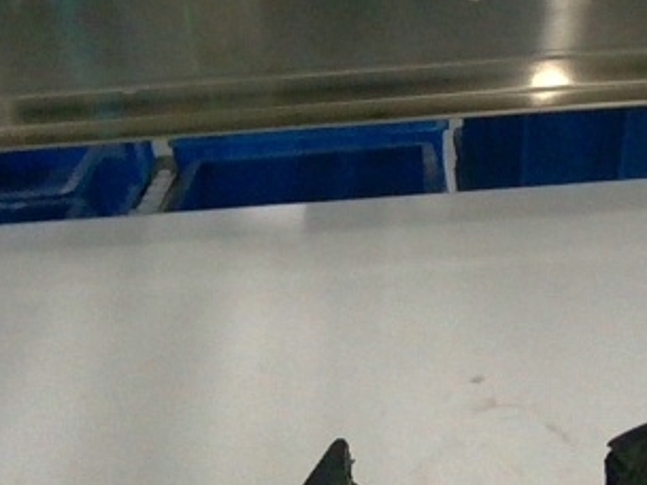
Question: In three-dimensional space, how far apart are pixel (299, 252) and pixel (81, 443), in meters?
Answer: Close to 0.175 meters.

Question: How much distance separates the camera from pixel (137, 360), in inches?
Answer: Its depth is about 19.2 inches.

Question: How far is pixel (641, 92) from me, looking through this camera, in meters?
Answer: 0.484 meters, roughly.

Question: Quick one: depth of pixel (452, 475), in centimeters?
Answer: The depth is 39.7 centimeters.

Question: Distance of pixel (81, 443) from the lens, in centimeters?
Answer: Its depth is about 44.4 centimeters.

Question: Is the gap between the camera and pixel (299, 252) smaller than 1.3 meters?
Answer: Yes

